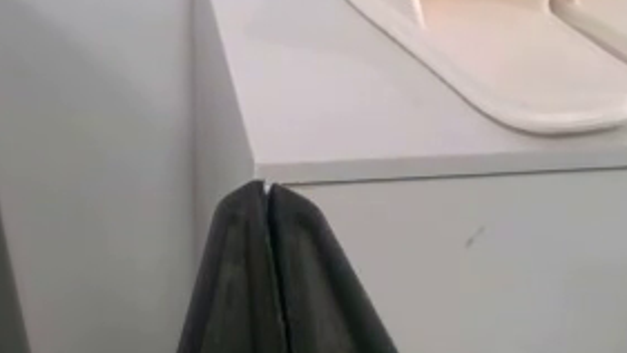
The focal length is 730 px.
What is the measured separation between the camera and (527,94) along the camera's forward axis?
0.953 feet

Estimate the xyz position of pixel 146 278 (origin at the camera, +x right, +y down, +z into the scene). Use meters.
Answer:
(-0.142, 0.086, 0.602)

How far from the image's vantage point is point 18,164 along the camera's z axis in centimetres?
51.8

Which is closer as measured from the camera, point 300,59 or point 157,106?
point 300,59

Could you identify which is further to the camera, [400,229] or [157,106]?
[157,106]

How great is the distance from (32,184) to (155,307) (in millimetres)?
160

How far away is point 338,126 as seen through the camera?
28.5cm

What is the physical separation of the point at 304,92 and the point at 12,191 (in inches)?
12.54

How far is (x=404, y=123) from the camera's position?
0.29 metres

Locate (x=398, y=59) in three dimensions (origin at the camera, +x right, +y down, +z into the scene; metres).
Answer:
(0.036, -0.051, 0.334)

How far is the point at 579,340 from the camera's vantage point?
0.35 metres

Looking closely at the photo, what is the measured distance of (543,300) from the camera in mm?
332

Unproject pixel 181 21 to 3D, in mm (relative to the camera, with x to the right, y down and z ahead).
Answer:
(-89, -104, 491)

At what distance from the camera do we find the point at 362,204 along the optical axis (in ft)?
0.91

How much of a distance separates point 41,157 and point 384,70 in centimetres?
30.3

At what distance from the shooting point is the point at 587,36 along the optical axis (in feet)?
1.15

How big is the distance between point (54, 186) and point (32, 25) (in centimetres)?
12.8

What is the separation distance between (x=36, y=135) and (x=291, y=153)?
0.31 metres

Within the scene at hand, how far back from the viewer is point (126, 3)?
47.4cm

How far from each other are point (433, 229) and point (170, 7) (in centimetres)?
27.1

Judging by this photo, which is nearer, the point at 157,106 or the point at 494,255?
the point at 494,255
